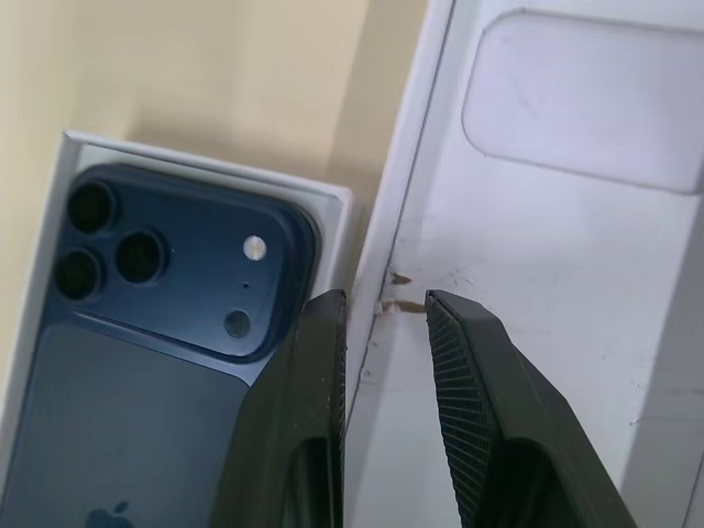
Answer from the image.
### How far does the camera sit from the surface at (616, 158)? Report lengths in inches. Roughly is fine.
Approximately 4 inches.

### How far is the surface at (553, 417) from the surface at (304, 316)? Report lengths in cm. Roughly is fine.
About 4 centimeters apart.

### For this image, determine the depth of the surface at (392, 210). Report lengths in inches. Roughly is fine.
It's about 4 inches away.

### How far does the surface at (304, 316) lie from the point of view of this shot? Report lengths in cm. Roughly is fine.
Roughly 8 centimeters.

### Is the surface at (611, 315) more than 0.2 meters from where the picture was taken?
no

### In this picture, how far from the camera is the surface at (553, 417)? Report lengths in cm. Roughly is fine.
It's 6 centimeters away.

